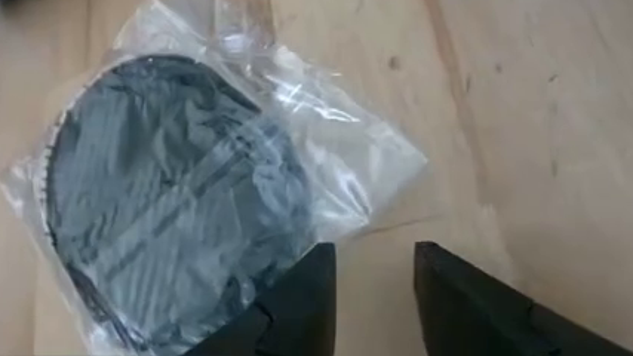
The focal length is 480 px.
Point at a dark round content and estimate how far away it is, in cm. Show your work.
Position in the image: (175, 206)
Endpoints: (74, 282), (260, 112)
Size in the image = √((260 - 74)² + (282 - 112)²) = 252 px
True size ≈ 7.5 cm
Depth = focal length · true size / size in the image = 480 · 7.5 / 252 = 14.3 cm
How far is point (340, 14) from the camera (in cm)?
13.6
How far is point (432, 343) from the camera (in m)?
0.094
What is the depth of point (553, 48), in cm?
11.2
